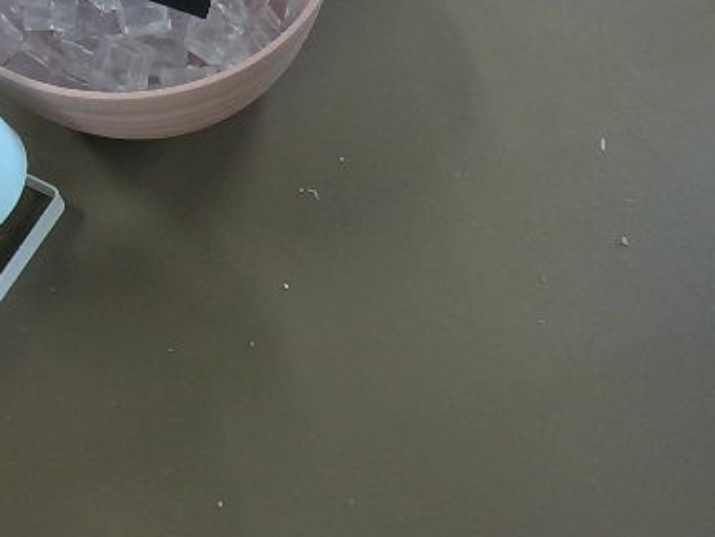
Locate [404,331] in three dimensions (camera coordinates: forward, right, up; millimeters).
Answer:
(436, 23, -31)

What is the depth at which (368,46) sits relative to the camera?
0.50 metres

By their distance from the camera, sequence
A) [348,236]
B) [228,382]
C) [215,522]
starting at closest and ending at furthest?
[215,522] → [228,382] → [348,236]

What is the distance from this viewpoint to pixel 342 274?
1.460ft

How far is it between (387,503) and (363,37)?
10.25 inches

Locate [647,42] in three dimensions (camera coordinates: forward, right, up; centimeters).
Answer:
(51.9, 17.0, 13.3)

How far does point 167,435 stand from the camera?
406 millimetres

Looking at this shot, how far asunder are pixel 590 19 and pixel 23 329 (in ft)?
1.18

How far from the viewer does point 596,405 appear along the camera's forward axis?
1.409 ft

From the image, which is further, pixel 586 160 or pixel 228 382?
pixel 586 160

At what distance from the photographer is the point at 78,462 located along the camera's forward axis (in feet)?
1.30

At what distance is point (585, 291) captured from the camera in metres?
0.45

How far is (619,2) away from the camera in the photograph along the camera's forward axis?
1.738 feet

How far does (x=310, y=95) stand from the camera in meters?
0.48

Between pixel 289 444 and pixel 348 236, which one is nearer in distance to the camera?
pixel 289 444

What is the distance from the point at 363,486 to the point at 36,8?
0.897 feet

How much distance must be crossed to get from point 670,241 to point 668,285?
0.03 m

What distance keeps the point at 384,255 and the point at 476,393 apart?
0.276ft

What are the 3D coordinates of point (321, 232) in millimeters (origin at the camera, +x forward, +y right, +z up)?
(453, -19, 19)

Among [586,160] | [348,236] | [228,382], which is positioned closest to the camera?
[228,382]

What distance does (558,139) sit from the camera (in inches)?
19.20

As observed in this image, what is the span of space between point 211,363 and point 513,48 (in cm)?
25.1
